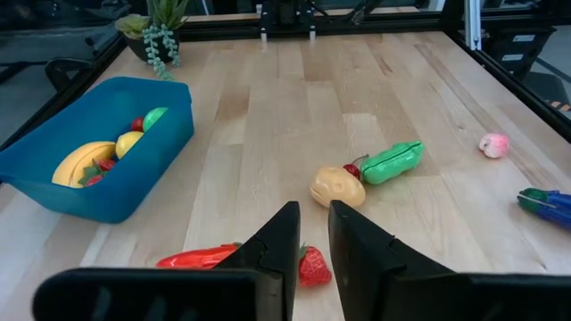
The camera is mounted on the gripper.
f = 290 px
To centre the banana by extending the frame, which side should I extend, left or right?
Answer:
left
If I'm facing the camera, should I look to my right or left of the red chili at column 199, row 259 to find the banana?
Answer:
right
Suppose the image is mirrored so that its top and bottom trade places. Is the pea pod then on the right or left side?
Answer:
right
To move the view from the pea pod over to the red chili at column 199, row 259, should the camera pan left or right?
Answer:
left
If you swept your eyes down from the top edge of the picture, which of the red chili at column 199, row 259 or the pea pod would you come to first?
Answer:
the pea pod
With pixel rows counted downward from the top edge, which has the smaller row number, the red chili at column 199, row 259 or the banana?
Answer:
the banana
